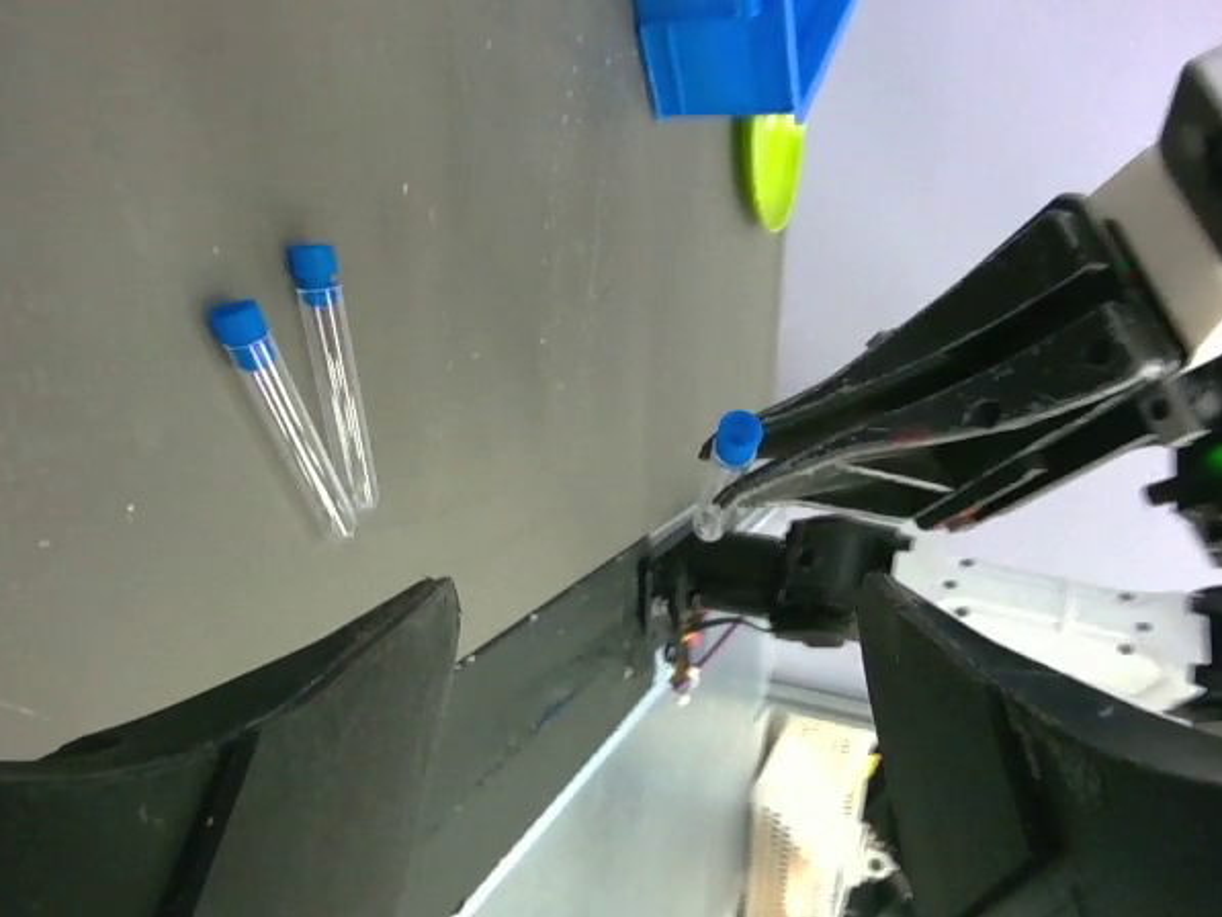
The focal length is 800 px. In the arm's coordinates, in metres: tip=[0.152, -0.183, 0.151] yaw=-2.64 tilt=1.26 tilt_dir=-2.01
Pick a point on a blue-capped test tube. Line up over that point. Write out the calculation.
Blue-capped test tube: pixel (240, 328)
Where the gripper would land: (137, 515)
Offset right in the image: about 0.029 m
Offset up in the image: about 0.045 m
Image right, in the arm's axes = (cos(yaw), sin(yaw)) = (cos(-2.64), sin(-2.64)) = (-0.877, -0.481)
Image up, in the arm's axes = (-sin(yaw), cos(yaw)) = (0.481, -0.877)
Move = offset right * image right + offset up * image up = 0.029 * (-0.877, -0.481) + 0.045 * (0.481, -0.877) = (-0.004, -0.053) m
Target = tip + move = (0.152, -0.183) + (-0.004, -0.053) = (0.148, -0.236) m
Distance to move = sqrt((-0.004)^2 + (-0.053)^2) = 0.053 m
Lined up before the move (within 0.02 m)? 0.053 >= 0.02, so no
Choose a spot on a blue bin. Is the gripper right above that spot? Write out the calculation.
Blue bin: pixel (717, 56)
Where the gripper would land: (137, 515)
Offset right in the image: about 0.311 m
Offset up in the image: about 0.166 m
Image right, in the arm's axes = (cos(yaw), sin(yaw)) = (cos(-2.64), sin(-2.64)) = (-0.877, -0.481)
Image up, in the arm's axes = (-sin(yaw), cos(yaw)) = (0.481, -0.877)
Move = offset right * image right + offset up * image up = 0.311 * (-0.877, -0.481) + 0.166 * (0.481, -0.877) = (-0.193, -0.295) m
Target = tip + move = (0.152, -0.183) + (-0.193, -0.295) = (-0.041, -0.478) m
Distance to move = sqrt((-0.193)^2 + (-0.295)^2) = 0.353 m
Lined up (within 0.02 m)? 0.353 >= 0.02, so no
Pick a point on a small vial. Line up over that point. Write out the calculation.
Small vial: pixel (735, 445)
Where the gripper would land: (137, 515)
Offset right in the image: about 0.083 m
Offset up in the image: about 0.010 m
Image right, in the arm's axes = (cos(yaw), sin(yaw)) = (cos(-2.64), sin(-2.64)) = (-0.877, -0.481)
Image up, in the arm's axes = (-sin(yaw), cos(yaw)) = (0.481, -0.877)
Move = offset right * image right + offset up * image up = 0.083 * (-0.877, -0.481) + 0.010 * (0.481, -0.877) = (-0.068, -0.049) m
Target = tip + move = (0.152, -0.183) + (-0.068, -0.049) = (0.084, -0.232) m
Distance to move = sqrt((-0.068)^2 + (-0.049)^2) = 0.084 m
Lined up before the move (within 0.02 m)? 0.084 >= 0.02, so no
